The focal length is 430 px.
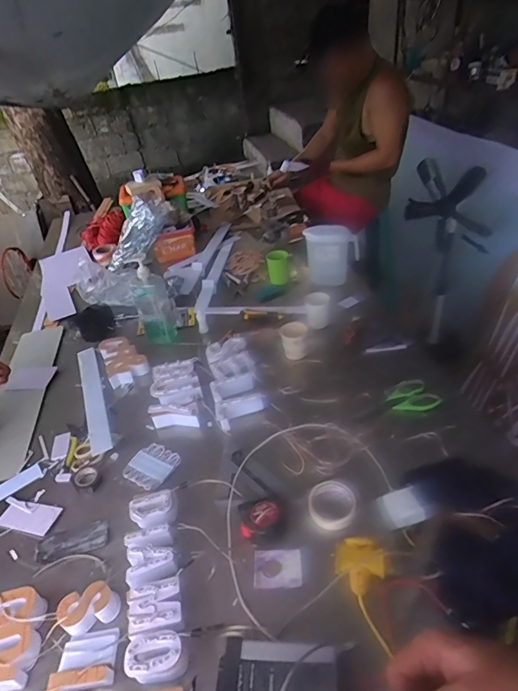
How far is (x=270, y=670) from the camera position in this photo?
2.020 feet

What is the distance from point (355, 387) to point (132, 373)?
2.026 ft

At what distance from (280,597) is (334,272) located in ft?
3.288

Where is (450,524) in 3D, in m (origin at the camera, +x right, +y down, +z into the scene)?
(0.328, 0.306, 0.740)

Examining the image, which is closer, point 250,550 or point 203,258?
point 250,550

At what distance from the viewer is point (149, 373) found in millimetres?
1215

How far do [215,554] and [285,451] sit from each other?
0.257 meters

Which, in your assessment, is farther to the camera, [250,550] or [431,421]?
[431,421]

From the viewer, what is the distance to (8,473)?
1011 millimetres

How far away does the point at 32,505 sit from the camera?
927mm

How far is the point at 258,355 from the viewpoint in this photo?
1.225 m

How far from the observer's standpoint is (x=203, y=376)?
113.3 cm

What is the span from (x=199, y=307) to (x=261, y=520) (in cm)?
77.4

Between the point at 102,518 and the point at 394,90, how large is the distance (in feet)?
6.771

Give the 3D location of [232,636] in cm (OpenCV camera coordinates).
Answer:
(-4.3, 46.3, 68.9)

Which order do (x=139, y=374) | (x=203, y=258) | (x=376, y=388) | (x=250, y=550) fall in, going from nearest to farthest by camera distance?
1. (x=250, y=550)
2. (x=376, y=388)
3. (x=139, y=374)
4. (x=203, y=258)

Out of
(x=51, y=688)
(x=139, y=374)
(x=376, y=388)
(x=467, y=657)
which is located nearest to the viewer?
(x=467, y=657)

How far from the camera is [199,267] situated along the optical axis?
5.381 feet

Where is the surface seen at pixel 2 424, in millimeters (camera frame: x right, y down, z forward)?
(-677, 208, 1143)

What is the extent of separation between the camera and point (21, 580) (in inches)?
31.49

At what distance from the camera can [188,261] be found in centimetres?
170.7

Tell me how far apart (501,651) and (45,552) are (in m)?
0.806

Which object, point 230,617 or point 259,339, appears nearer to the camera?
point 230,617
